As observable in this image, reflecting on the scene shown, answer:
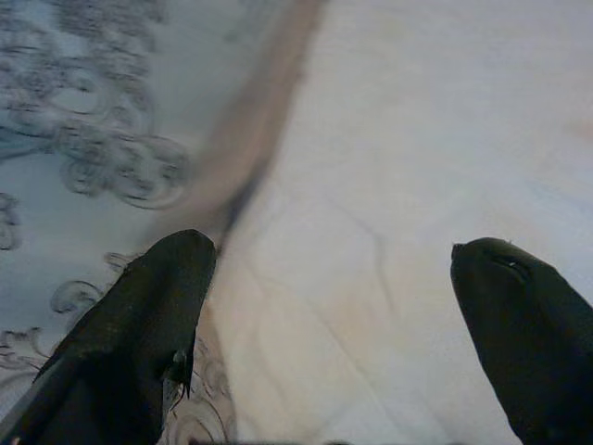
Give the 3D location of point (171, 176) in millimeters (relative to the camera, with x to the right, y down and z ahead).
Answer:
(-129, -47, 384)

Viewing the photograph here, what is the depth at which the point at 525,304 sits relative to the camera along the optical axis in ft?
0.234

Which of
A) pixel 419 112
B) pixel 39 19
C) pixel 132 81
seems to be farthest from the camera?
pixel 419 112

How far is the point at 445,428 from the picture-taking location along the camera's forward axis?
25.4 cm

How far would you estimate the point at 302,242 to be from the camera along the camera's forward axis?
0.392 metres

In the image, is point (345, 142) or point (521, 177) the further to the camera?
point (345, 142)

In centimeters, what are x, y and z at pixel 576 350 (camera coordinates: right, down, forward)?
(4.4, 2.0, 6.0)

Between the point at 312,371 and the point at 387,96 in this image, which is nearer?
the point at 312,371

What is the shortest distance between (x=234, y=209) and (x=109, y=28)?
0.740 feet

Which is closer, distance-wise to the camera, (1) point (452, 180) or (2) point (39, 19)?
(2) point (39, 19)

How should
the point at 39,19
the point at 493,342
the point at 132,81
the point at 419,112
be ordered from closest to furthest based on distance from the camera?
the point at 493,342 < the point at 39,19 < the point at 132,81 < the point at 419,112

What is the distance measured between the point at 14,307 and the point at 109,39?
0.863 ft

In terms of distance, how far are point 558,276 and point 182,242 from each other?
79 mm

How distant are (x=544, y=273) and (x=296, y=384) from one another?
25.2 cm

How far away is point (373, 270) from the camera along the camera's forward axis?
0.339m

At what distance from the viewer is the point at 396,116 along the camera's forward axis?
0.498 m

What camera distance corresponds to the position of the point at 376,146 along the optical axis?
1.522ft

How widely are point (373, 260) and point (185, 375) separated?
27.9 cm

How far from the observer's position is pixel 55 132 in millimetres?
287

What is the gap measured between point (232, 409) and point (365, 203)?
23.2cm

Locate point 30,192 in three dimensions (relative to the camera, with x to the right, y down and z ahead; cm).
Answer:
(-18.4, -2.1, 25.9)

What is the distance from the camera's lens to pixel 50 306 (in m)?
0.250

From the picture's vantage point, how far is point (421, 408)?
0.861 ft
